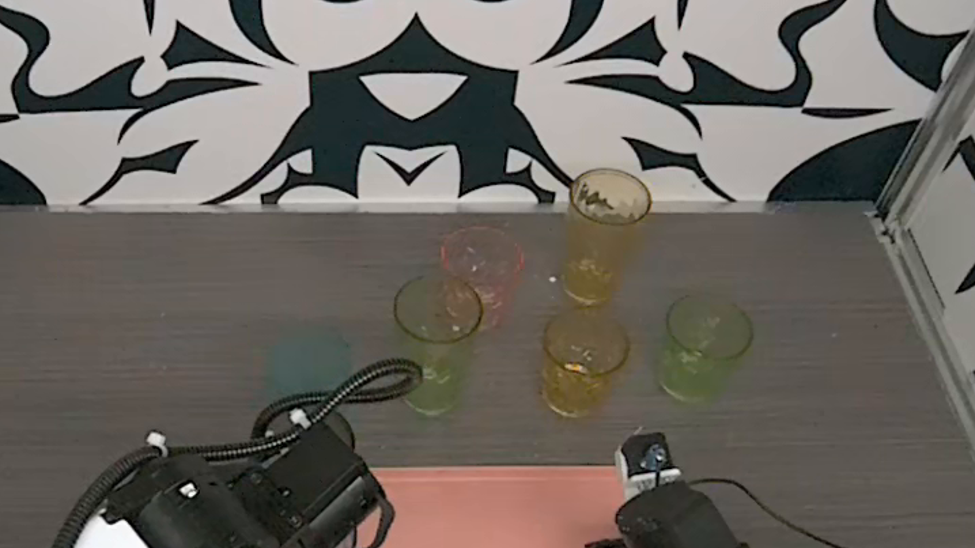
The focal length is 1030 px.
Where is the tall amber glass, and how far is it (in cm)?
(603, 237), 111.8 cm
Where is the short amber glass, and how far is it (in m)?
(579, 361), 1.078 m
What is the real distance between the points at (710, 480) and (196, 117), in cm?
70.3
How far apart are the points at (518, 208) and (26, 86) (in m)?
0.595
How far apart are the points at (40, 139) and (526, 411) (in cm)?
64.0
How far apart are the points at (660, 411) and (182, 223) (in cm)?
59.5
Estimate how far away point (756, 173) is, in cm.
126.5
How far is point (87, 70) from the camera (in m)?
1.145
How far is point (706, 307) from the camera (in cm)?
105.1
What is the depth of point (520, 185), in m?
1.271
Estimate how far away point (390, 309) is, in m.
0.968
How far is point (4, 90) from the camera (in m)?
1.158
